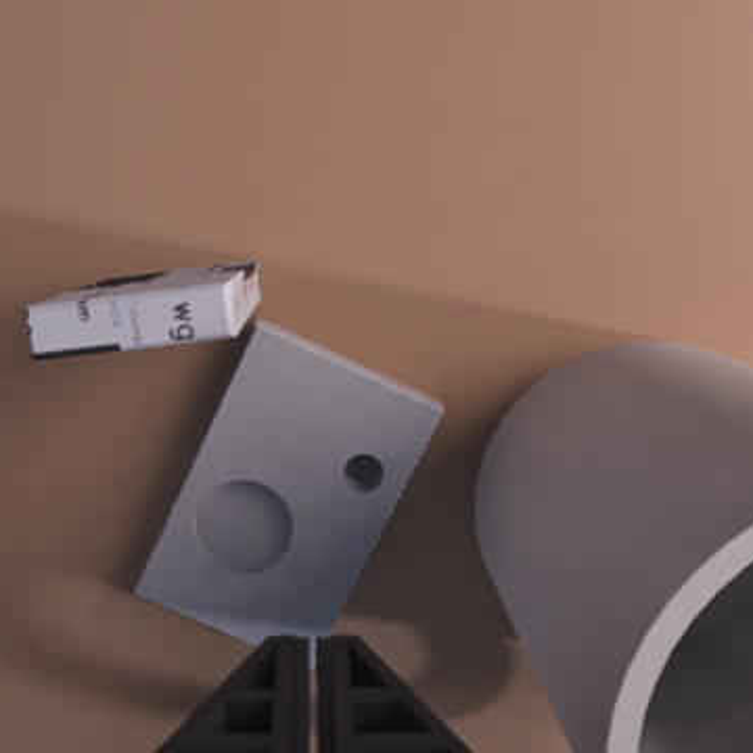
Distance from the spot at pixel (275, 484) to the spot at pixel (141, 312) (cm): 6.8
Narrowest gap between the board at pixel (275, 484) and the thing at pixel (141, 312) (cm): 0.4
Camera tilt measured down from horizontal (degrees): 78
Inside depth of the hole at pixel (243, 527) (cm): 0.3
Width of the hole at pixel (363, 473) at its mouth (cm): 0.9
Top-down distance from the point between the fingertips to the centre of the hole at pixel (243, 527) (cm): 1.7
